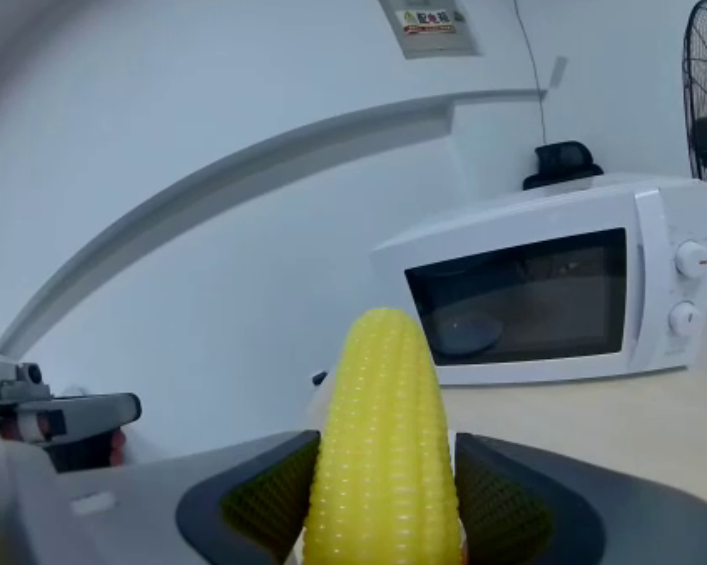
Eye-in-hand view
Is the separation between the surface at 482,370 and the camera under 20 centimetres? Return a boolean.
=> False
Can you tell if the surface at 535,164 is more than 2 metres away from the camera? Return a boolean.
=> False
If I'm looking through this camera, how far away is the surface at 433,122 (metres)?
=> 1.161 metres
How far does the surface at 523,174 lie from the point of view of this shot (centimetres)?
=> 114.7 centimetres
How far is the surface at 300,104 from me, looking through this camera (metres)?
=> 0.926 metres
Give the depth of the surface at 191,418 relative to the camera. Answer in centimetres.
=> 120.7 centimetres
